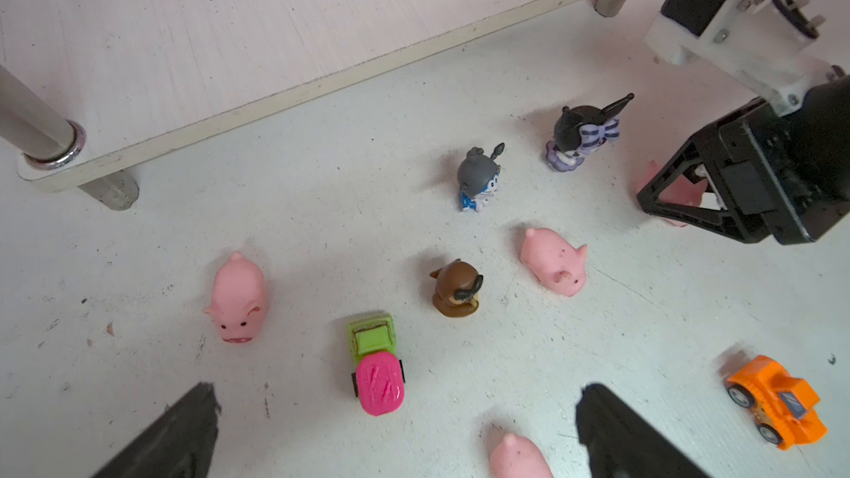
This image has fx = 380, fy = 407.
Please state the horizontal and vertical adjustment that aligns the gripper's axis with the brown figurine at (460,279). Aligning the claw with the brown figurine at (460,279) in the tool frame takes 37 millimetres to the right and 56 millimetres down.
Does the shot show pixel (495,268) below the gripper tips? No.
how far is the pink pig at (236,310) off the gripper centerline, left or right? Roughly 94 millimetres to the left for the pink pig at (236,310).
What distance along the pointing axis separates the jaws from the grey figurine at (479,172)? About 170 millimetres.
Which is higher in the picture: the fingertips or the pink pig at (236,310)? The pink pig at (236,310) is higher in the picture.
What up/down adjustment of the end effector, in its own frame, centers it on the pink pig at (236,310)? For the arm to point straight at the pink pig at (236,310), its up/down shift in gripper coordinates is 73 millimetres down.
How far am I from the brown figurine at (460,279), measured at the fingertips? Around 133 millimetres to the brown figurine at (460,279).
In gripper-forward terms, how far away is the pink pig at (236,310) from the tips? 110 millimetres forward.
